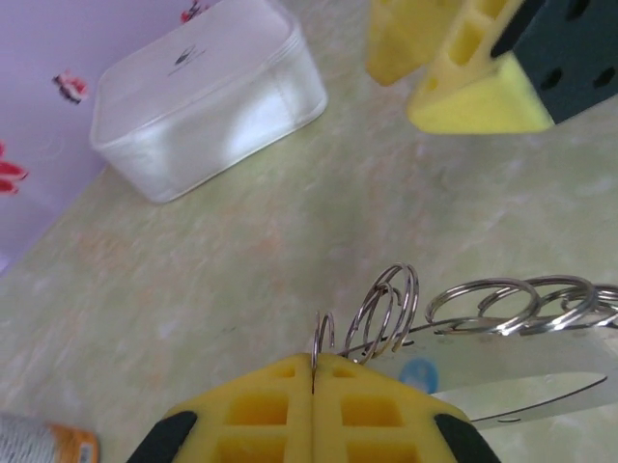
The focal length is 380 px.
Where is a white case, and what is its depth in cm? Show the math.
Position in the image: (222, 87)
Opposite edges: (102, 154), (303, 40)
Span in pixels = sqrt((303 - 102)^2 + (154 - 40)^2) = 231 px
Actual span ≈ 23.8 cm
Distance from the camera = focal length * actual span / span in pixels = 380 * 23.8 / 231 = 39.2 cm
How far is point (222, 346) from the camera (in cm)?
29.7
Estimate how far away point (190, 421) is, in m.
0.062
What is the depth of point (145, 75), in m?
0.458
